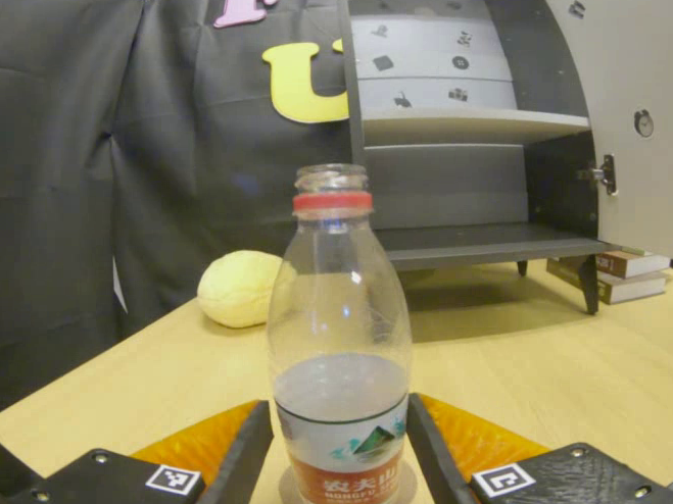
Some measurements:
<question>between the point at (205, 398) and the point at (107, 107) which is further from camera
Tell me briefly.</question>
<answer>The point at (107, 107), by depth.</answer>
<question>Please report the distance between the lens and the point at (100, 87). Measure in cm. No need to be exact. Answer in a sentence.</question>
<answer>It's about 63 centimeters away.</answer>
<question>Estimate the camera's range to the point at (366, 128). Measure in cm. No need to be exact. Answer in a sentence.</question>
<answer>It's 40 centimeters away.</answer>
<question>Distance of the point at (389, 407) from the lens (cm)? No need to be exact. Tell me briefly.</question>
<answer>Maybe 11 centimeters.</answer>
<question>20 centimeters — is the point at (565, 297) closer than that to the camera?</question>
<answer>No.</answer>
<question>What's the depth to the point at (261, 76) (cm)? No need to be exact. Tell me briefly.</question>
<answer>Close to 73 centimeters.</answer>
<question>What is the distance between the point at (261, 76) and the point at (107, 107), measured point to point (cm)? No need to be exact. Tell me briefly.</question>
<answer>Around 47 centimeters.</answer>
